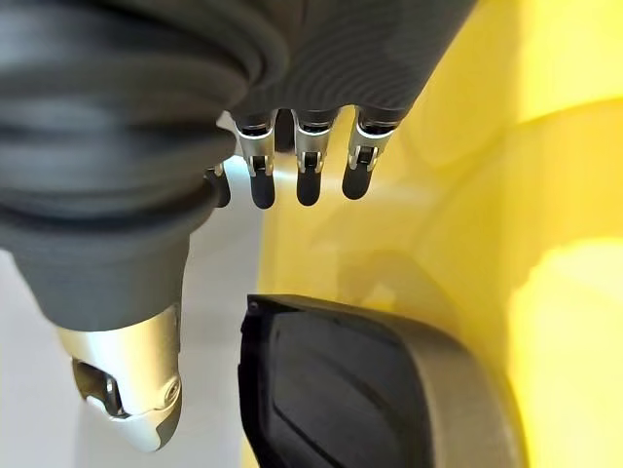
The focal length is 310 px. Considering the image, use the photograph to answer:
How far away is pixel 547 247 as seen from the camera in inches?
4.84

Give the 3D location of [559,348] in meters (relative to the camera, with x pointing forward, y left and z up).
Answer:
(0.116, -0.099, -0.038)

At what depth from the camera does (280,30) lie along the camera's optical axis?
0.175 ft

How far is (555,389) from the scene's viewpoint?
11.5 centimetres

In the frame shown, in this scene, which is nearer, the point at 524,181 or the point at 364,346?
the point at 524,181

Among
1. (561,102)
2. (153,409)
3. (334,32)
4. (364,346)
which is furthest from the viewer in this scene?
(364,346)

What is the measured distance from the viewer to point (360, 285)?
8.41 inches

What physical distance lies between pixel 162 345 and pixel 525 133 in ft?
0.54

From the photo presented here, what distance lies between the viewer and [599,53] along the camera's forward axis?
0.11m

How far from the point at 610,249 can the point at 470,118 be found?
8.6 cm

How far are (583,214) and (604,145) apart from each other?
0.03 metres

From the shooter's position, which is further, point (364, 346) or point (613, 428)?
point (364, 346)

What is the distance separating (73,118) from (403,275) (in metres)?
0.17

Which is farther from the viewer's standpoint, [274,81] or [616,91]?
[616,91]

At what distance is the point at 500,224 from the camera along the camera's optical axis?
0.14 meters

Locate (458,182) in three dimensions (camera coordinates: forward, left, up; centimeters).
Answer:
(15.9, -8.3, 3.4)

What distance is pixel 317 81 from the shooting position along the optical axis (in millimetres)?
77

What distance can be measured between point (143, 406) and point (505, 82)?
19.7 cm

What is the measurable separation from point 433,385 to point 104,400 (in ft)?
0.35

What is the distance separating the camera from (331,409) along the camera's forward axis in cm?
18.6

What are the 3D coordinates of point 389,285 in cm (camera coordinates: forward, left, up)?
(19.1, -5.8, -2.3)

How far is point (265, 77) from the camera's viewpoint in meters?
0.07

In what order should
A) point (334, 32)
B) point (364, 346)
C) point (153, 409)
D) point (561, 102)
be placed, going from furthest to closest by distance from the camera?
point (364, 346), point (561, 102), point (153, 409), point (334, 32)
